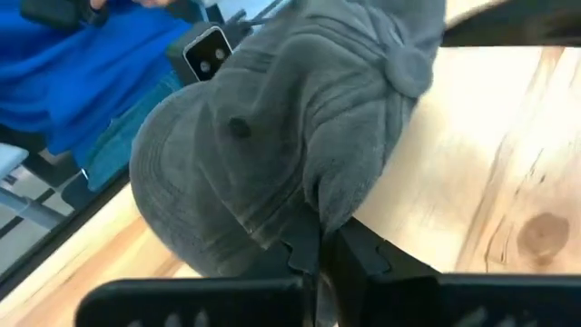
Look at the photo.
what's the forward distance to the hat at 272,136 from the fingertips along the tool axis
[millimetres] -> approx. 6mm
